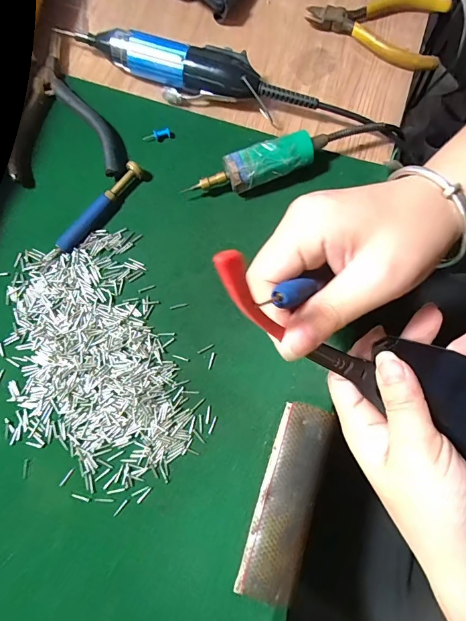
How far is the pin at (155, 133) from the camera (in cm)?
31.0
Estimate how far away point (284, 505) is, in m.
0.239
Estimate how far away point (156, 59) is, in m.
0.301
